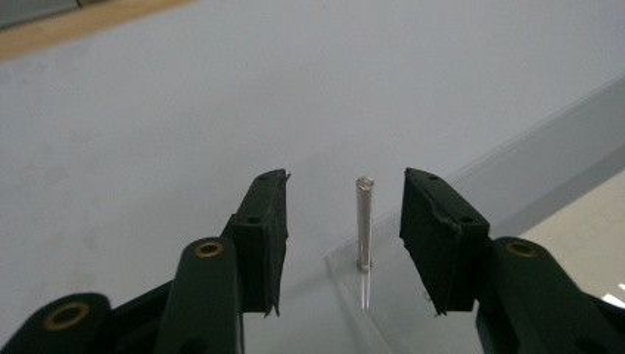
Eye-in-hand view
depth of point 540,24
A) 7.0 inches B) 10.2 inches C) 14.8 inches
B
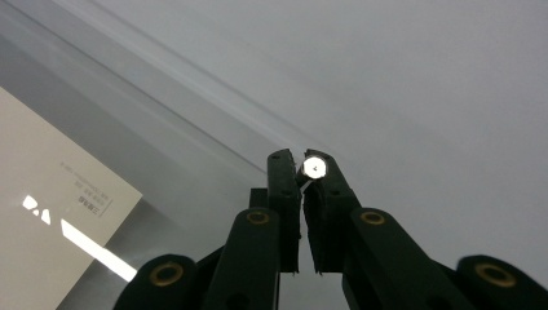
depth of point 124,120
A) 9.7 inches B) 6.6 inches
B
